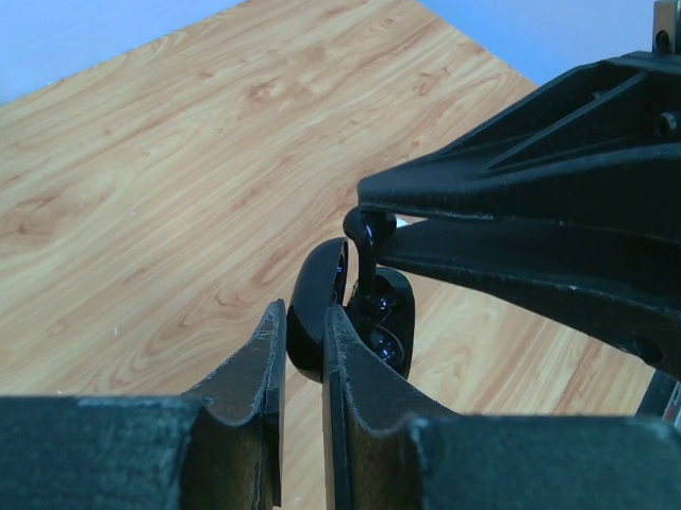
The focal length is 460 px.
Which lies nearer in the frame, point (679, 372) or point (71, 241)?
point (679, 372)

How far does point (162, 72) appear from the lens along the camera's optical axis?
559mm

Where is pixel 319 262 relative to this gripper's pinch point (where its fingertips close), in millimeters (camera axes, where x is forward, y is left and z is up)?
(4, -4, 16)

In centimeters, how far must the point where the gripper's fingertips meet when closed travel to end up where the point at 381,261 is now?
2.9

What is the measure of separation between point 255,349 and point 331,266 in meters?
0.056

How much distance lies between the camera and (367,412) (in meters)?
0.070

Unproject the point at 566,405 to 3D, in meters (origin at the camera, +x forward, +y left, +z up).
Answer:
(0.467, -0.223, -0.150)

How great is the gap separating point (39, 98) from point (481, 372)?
1.843ft

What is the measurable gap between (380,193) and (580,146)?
0.054 meters

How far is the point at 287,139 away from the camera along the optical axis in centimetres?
55.3

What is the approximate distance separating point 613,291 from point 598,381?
0.452 m

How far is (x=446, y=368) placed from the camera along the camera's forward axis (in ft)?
1.492

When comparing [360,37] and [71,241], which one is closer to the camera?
[71,241]

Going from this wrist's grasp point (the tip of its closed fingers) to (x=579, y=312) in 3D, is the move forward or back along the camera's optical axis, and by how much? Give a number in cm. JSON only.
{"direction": "back", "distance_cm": 3.4}

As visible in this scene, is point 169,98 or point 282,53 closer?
point 169,98

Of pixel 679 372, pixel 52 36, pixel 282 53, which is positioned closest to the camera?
pixel 679 372

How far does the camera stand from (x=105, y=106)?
512 mm

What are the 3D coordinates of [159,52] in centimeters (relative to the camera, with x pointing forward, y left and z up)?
(57.4, 23.2, 25.9)

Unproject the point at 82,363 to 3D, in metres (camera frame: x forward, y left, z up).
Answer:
(0.374, 0.219, -0.093)

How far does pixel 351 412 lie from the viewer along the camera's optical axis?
7.0cm

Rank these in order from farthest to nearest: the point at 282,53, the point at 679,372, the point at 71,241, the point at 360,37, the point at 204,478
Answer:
the point at 360,37 → the point at 282,53 → the point at 71,241 → the point at 679,372 → the point at 204,478

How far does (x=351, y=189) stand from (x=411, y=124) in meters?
0.149

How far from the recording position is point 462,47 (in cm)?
73.3

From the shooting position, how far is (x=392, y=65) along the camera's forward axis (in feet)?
2.198

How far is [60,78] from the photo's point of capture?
1.682 feet

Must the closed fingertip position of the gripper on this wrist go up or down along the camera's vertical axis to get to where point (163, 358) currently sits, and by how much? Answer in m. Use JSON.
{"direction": "down", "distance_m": 0.072}

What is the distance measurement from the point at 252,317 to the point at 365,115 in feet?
1.047
